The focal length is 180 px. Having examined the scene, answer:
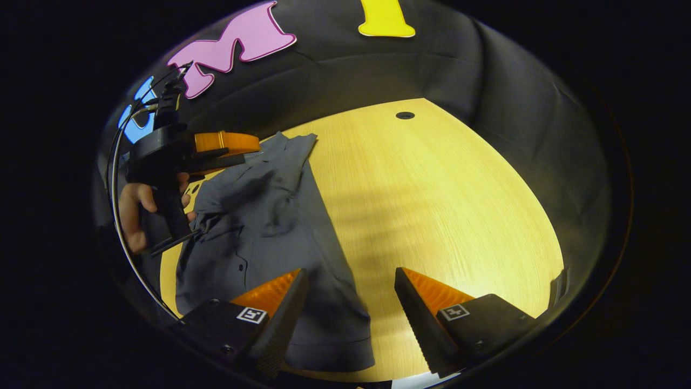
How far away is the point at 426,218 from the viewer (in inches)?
9.25

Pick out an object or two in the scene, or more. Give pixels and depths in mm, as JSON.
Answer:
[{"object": "shirt", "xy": [270, 216], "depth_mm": 279}]

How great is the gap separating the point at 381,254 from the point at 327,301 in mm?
105

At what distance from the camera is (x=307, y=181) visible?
339 mm

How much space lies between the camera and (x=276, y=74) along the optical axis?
32.6 centimetres

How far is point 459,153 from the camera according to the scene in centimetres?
29.2

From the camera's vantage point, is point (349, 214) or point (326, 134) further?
point (326, 134)

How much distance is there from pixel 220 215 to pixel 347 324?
0.38 metres

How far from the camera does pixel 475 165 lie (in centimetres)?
26.2

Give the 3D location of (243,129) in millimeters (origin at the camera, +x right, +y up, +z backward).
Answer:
(-364, 278, -487)

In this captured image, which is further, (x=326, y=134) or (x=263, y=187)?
(x=326, y=134)

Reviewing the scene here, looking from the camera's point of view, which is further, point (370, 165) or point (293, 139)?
point (293, 139)

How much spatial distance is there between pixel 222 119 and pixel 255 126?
0.13m

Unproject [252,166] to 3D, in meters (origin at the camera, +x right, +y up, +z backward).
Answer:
(-0.283, 0.110, -0.460)

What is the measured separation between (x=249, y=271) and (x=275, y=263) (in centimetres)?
5.9

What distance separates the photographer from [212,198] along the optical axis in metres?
0.34

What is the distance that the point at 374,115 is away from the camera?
0.47m

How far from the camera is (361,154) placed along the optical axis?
1.200 feet
